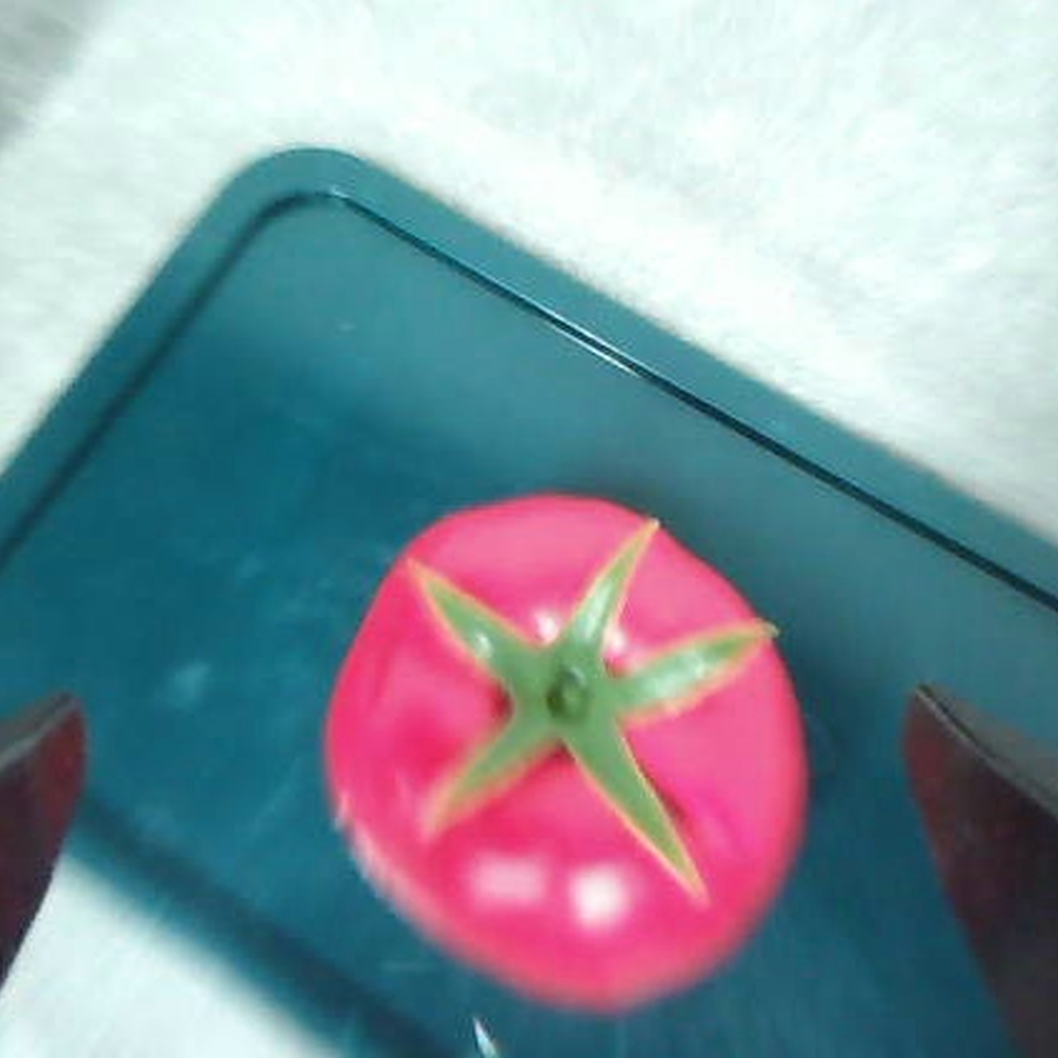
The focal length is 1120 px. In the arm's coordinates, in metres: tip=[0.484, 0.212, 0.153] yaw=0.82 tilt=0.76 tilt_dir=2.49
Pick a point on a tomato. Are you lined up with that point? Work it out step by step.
Tomato: pixel (566, 769)
Spot straight below the gripper: (525, 768)
Gap right in the picture ≈ 0.006 m
Gap up in the picture ≈ 0.001 m
Picture right, in the arm's axes = (cos(yaw), sin(yaw)) = (cos(0.82), sin(0.82)) = (0.682, 0.731)
Picture up, in the arm's axes = (-sin(yaw), cos(yaw)) = (-0.731, 0.682)
Move = gap right × picture right + gap up × picture up = 0.006 × (0.682, 0.731) + 0.001 × (-0.731, 0.682) = (0.003, 0.005) m
New position = tip + move = (0.484, 0.212) + (0.003, 0.005) = (0.487, 0.217) m
Length of the move = √(0.003² + 0.005²) = 0.006 m
Lined up (within 0.02 m)? 0.006 < 0.02, so yes
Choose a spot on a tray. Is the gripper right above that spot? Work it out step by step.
Tray: pixel (311, 388)
Spot straight below the gripper: (525, 768)
Gap right in the picture ≈ -0.051 m
Gap up in the picture ≈ 0.089 m
Picture right, in the arm's axes = (cos(yaw), sin(yaw)) = (cos(0.82), sin(0.82)) = (0.682, 0.731)
Picture up, in the arm's axes = (-sin(yaw), cos(yaw)) = (-0.731, 0.682)
Move = gap right × picture right + gap up × picture up = -0.051 × (0.682, 0.731) + 0.089 × (-0.731, 0.682) = (-0.100, 0.023) m
New position = tip + move = (0.484, 0.212) + (-0.100, 0.023) = (0.384, 0.235) m
Length of the move = √((-0.100)² + 0.023²) = 0.103 m
Lined up (within 0.02 m)? 0.103 ≥ 0.02, so no
